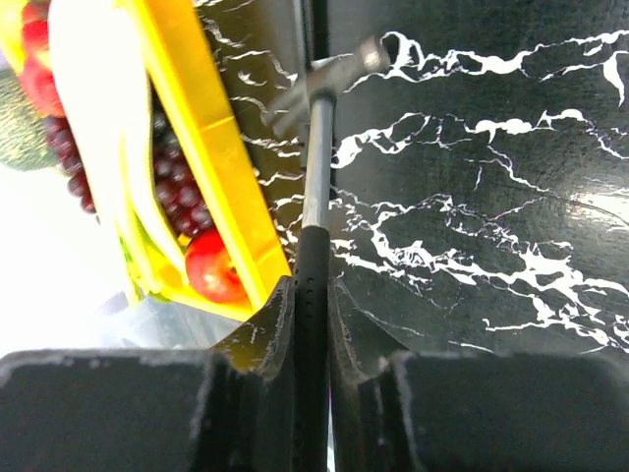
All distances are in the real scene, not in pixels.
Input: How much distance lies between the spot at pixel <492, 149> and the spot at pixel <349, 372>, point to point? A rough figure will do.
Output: I'd say 20 cm.
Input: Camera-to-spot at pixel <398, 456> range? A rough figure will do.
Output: Roughly 4 cm from the viewpoint.
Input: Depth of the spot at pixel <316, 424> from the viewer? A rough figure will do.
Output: The spot at pixel <316, 424> sits about 11 cm away.
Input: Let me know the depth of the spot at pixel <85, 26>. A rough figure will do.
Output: The depth is 24 cm.
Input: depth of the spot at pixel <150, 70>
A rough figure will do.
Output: Somewhere near 27 cm.
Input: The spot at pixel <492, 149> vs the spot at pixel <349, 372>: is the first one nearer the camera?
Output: no
